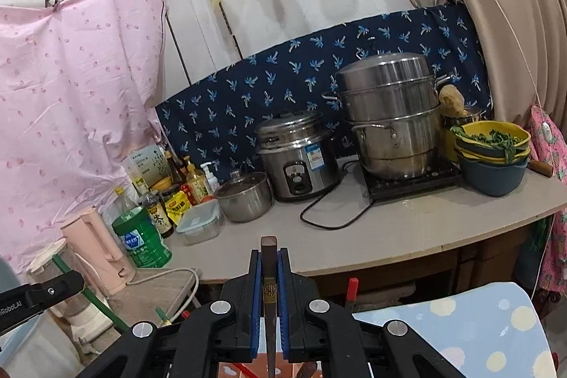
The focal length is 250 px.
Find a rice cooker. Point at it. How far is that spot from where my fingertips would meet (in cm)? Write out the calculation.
Where the fingertips would meet: pixel (272, 265), depth: about 12.9 cm
Rice cooker: pixel (294, 142), depth: about 73.2 cm
Forward = object depth - fingertip depth = 73.2 - 12.9 = 60.3 cm
Right of the fingertips: about 7.0 cm
Down from the fingertips: about -19.6 cm
Straight-line distance = sqrt(forward^2 + right^2 + down^2) = sqrt(60.3^2 + 7.0^2 + (-19.6)^2) = 63.8 cm
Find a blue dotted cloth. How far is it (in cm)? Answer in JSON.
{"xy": [466, 327], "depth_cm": 26.3}
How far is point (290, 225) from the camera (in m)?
0.703
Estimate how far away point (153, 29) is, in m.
0.915
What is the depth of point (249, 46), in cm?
96.2
